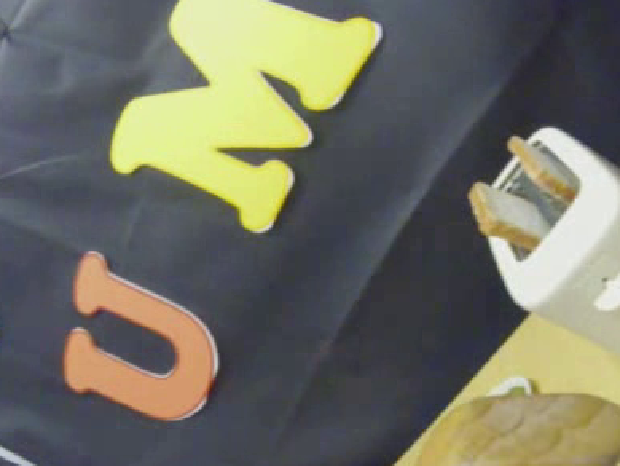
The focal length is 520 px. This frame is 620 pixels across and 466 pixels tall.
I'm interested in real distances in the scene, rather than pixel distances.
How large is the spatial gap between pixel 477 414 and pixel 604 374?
45.2 cm

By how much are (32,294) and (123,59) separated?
1.593 feet

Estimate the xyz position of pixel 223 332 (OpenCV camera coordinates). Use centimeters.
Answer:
(-14.6, 17.9, 83.4)

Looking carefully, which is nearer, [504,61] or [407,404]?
[504,61]

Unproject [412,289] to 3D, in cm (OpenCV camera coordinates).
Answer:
(15.4, 9.6, 76.1)

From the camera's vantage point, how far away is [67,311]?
2.832 feet

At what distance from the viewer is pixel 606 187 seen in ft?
1.063

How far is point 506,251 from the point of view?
1.388 feet

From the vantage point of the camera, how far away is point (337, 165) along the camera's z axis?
0.728 m

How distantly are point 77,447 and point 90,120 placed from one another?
2.412 ft

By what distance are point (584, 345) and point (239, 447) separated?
26.69 inches

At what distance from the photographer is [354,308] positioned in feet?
2.583

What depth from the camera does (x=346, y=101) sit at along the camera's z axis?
27.39 inches

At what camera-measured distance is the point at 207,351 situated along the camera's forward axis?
849 mm

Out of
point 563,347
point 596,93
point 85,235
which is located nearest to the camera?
point 563,347

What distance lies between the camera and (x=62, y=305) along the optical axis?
0.860m

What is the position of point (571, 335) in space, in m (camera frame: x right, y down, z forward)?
(0.294, 0.126, 0.517)

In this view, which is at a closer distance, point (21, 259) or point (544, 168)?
point (544, 168)

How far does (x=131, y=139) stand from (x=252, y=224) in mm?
254

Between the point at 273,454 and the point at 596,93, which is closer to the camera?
the point at 596,93

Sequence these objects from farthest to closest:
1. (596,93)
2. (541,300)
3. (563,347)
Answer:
(596,93), (563,347), (541,300)

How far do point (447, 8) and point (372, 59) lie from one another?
128 mm

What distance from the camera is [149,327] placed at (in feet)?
2.789
